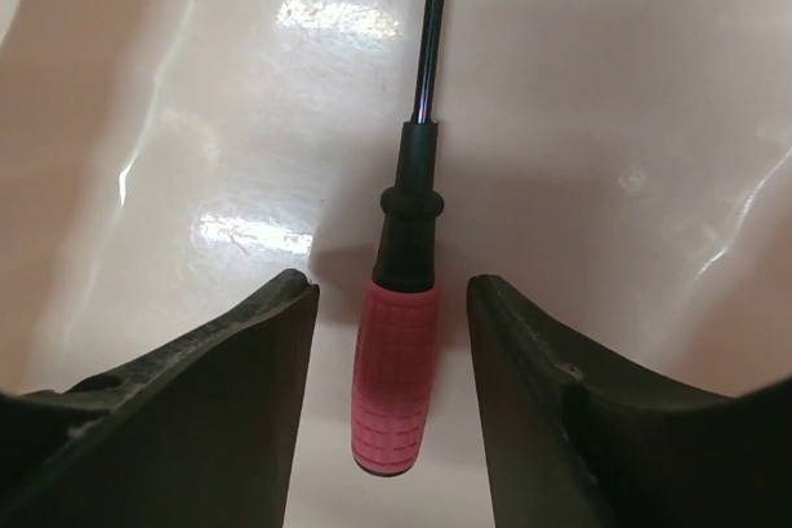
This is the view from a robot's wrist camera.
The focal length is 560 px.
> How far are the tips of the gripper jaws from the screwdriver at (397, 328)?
0.5 in
